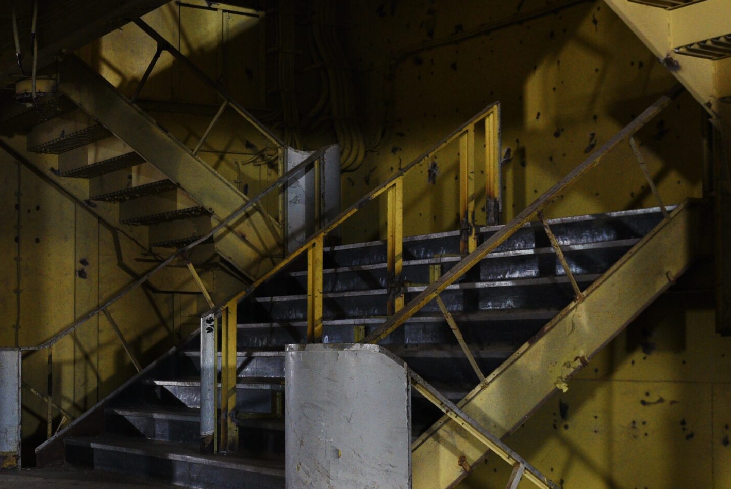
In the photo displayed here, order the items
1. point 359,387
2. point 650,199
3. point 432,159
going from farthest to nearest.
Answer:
point 432,159, point 650,199, point 359,387

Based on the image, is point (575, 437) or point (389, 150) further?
point (389, 150)

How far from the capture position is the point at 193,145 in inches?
408

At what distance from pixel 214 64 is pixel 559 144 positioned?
3.59 m

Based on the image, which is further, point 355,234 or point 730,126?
point 355,234

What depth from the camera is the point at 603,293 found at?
6098mm

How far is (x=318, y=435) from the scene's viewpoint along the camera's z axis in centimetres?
462

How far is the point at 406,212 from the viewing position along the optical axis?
9.74 m

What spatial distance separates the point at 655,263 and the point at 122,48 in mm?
5428

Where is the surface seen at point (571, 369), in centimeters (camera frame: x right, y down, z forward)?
(103, 62, 597)

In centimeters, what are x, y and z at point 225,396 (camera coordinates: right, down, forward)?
(-82, 89, 693)

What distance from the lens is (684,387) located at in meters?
7.34

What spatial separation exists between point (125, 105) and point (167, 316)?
8.73ft

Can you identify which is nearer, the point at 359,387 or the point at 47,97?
the point at 359,387

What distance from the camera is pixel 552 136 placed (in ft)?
27.4

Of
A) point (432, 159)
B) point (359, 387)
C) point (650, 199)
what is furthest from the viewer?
point (432, 159)

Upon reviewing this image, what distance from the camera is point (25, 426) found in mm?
9899

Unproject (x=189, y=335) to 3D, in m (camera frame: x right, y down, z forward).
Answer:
(-1.52, 0.79, 10.24)

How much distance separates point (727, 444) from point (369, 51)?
186 inches

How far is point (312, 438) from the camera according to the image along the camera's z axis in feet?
15.2

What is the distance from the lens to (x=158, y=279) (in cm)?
1052

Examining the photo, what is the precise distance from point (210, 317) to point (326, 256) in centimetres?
222

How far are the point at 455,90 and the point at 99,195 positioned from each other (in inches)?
122
